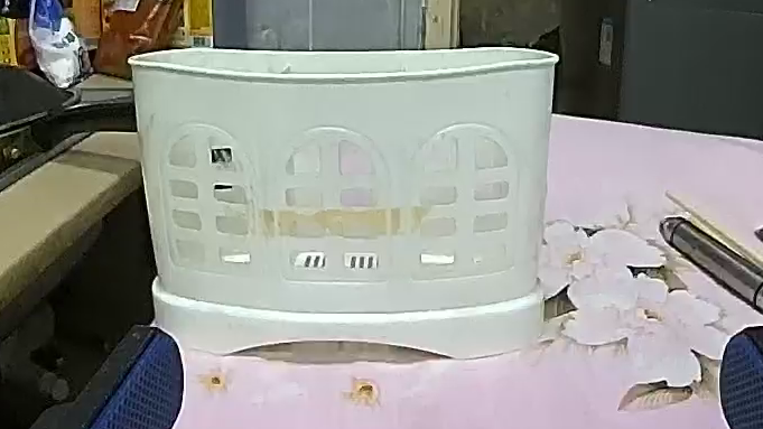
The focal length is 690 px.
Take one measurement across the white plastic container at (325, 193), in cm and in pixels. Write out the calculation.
Real size ≈ 17.5 cm
Opposite edges: (147, 202), (543, 202)
Size in the image = 543 − 147 = 396 px
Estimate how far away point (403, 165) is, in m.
0.271
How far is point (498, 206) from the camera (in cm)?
28.5
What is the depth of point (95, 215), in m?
0.441
